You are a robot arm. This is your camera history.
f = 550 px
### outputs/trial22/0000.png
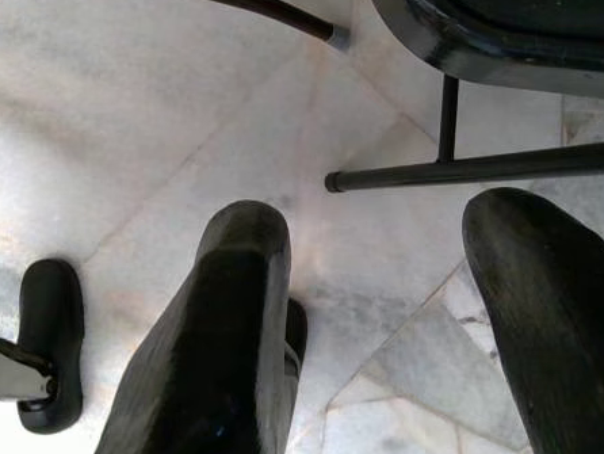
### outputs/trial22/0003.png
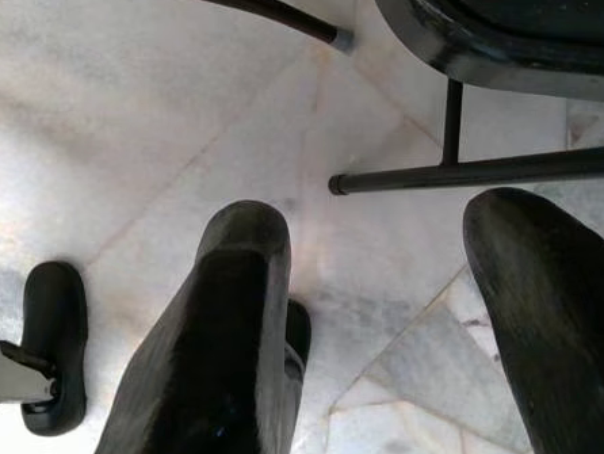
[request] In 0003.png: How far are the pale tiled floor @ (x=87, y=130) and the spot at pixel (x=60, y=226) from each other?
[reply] 118 mm.
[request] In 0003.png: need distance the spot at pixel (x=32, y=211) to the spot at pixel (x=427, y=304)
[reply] 483 mm.
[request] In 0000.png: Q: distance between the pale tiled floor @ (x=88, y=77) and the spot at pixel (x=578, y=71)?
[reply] 583 mm.
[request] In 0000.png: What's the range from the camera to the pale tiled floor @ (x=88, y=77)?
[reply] 659 mm.
